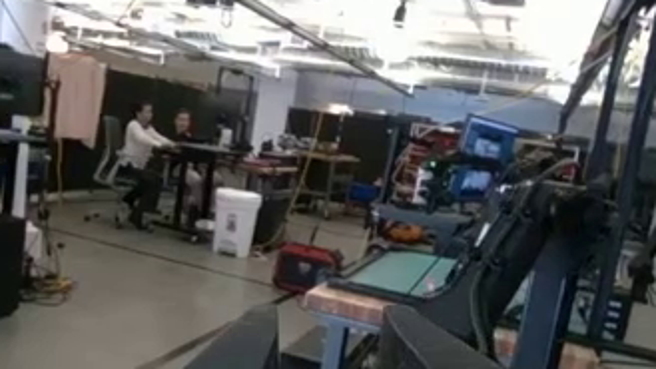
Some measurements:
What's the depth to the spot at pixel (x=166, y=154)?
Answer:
559.1 cm.
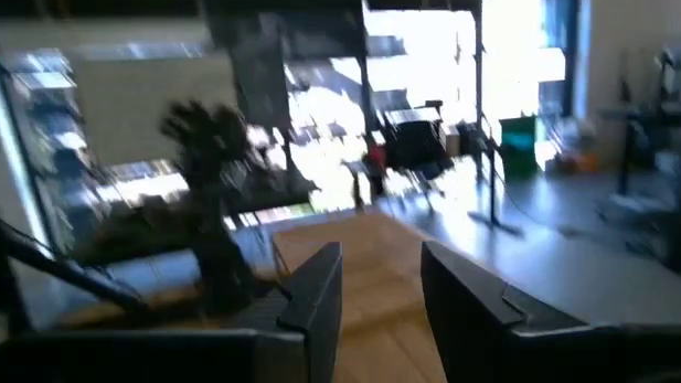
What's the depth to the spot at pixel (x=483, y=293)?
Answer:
7.0 cm.
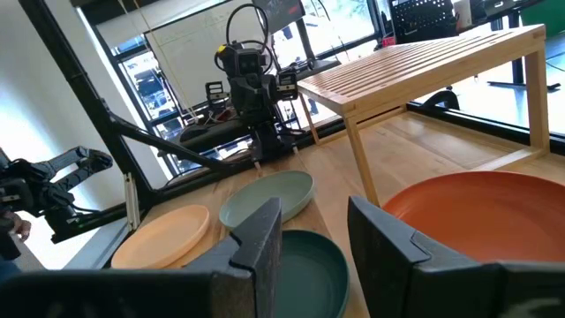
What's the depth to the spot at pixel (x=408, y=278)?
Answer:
6.2 cm.
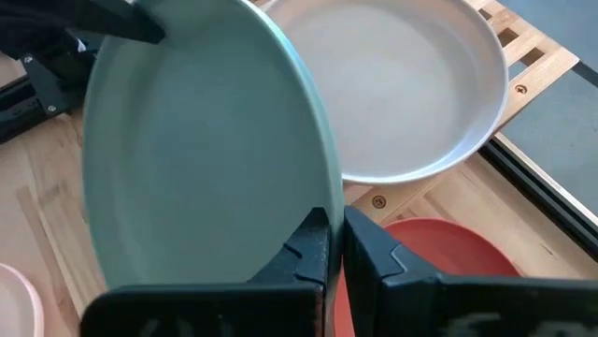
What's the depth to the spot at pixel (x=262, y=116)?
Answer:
12.5 cm.
